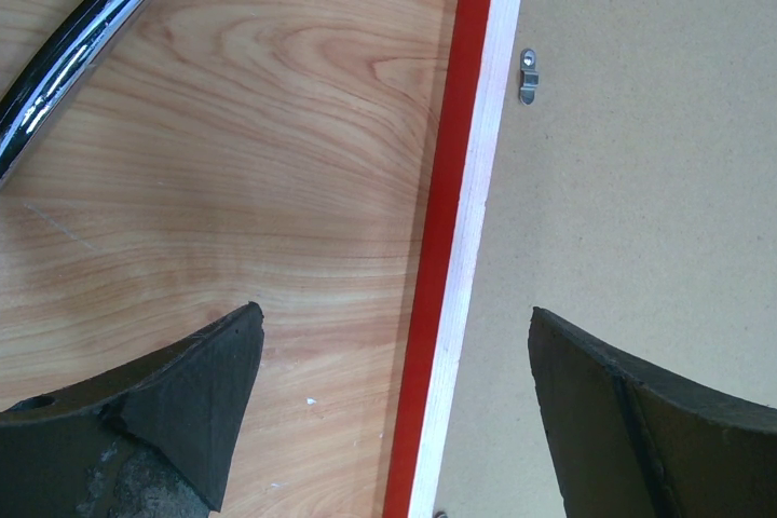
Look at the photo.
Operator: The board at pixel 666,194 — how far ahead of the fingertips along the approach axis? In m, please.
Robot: 0.124 m.
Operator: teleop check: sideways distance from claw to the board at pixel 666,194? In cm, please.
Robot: 15.9 cm right.
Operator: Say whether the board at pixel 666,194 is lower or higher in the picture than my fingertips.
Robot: Higher.
